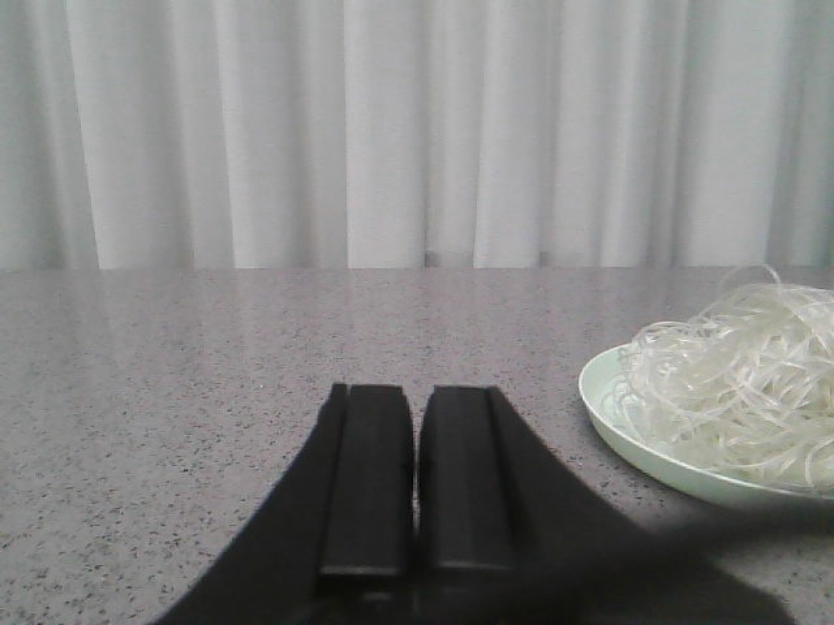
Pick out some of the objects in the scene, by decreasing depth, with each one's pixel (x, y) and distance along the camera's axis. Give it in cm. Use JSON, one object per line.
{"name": "white curtain", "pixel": [136, 133], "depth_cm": 69.9}
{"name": "light green plate", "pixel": [597, 378], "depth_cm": 38.2}

